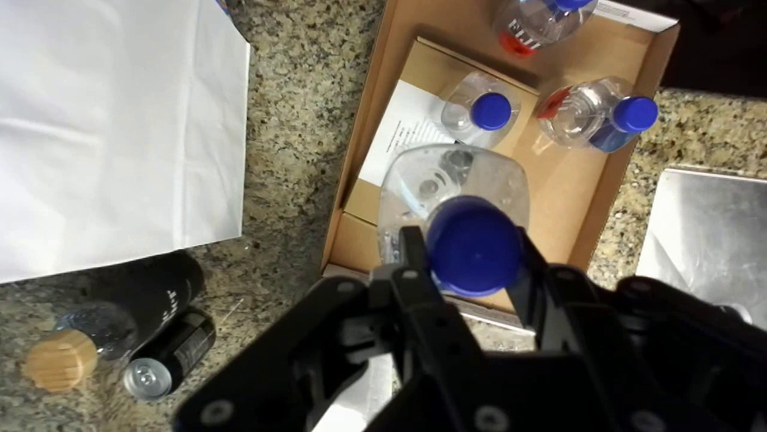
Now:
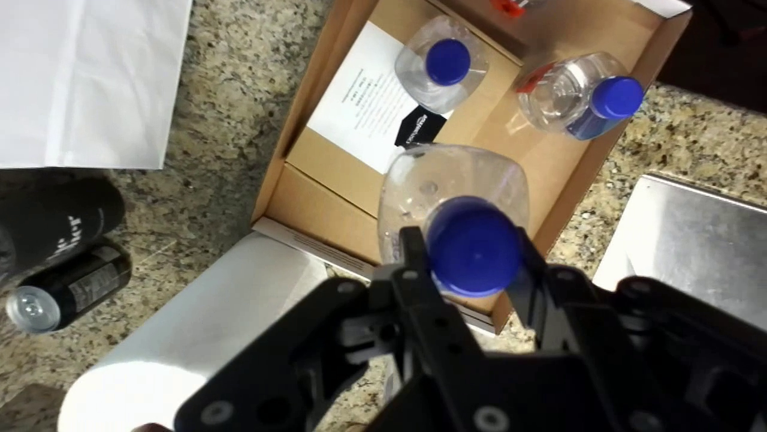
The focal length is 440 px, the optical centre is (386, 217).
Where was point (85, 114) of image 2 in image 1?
[192, 202]
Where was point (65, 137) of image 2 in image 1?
[183, 223]
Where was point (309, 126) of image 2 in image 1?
[360, 177]
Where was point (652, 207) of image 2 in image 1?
[675, 197]
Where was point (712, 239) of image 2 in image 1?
[737, 217]
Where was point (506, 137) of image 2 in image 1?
[534, 158]
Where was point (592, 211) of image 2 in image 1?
[623, 210]
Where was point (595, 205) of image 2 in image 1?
[626, 204]
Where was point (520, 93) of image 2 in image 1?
[541, 118]
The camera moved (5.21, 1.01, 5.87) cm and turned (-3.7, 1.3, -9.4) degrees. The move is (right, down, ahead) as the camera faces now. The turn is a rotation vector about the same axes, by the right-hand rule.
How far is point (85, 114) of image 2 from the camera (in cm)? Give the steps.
Match in image 1: (192, 202)
Lens distortion: small
With the camera's turn undone = (192, 202) rotated by (3.7, -1.3, 9.4) degrees = (186, 140)
Shift in x = 186 - 85 = 101 px
Pixels from centre = 186 - 386 = -200 px
Depth = (focal length × move right - pixels from centre × move ahead) / shift = (440 × 5.21 - (-200) × 5.87) / 101 = (2292.4 - (-1174)) / 101 = 3466.4 / 101 = 34.3 cm
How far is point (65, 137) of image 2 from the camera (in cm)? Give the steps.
Match in image 1: (183, 223)
Lens distortion: small
With the camera's turn undone = (183, 223) rotated by (3.7, -1.3, 9.4) degrees = (174, 160)
Shift in x = 174 - 65 = 109 px
Pixels from centre = 174 - 386 = -212 px
Depth = (focal length × move right - pixels from centre × move ahead) / shift = (440 × 5.21 - (-212) × 5.87) / 109 = (2292.4 - (-1244.44)) / 109 = 3536.84 / 109 = 32.4 cm
